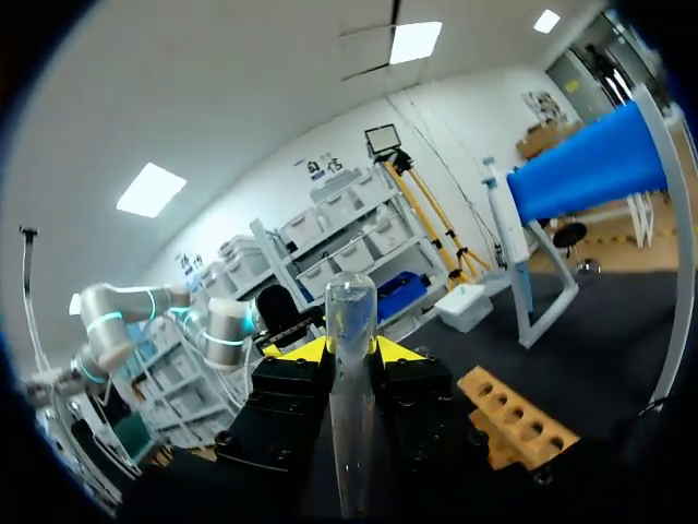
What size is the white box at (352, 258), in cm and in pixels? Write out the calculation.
Actual span ≈ 23.9 cm
Opposite edges: (340, 267), (366, 249)
Span in pixels = √((366 - 340)² + (267 - 249)²) = 32 px
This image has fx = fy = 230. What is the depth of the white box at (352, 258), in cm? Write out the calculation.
Distance from the camera = focal length × actual span / span in pixels = 230 × 23.9 / 32 = 171.8 cm
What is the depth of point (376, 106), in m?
2.415
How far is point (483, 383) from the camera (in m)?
0.198
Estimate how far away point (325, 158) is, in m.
2.395
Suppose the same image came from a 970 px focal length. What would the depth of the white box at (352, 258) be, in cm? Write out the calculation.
Distance from the camera = focal length × actual span / span in pixels = 970 × 23.9 / 32 = 724.5 cm
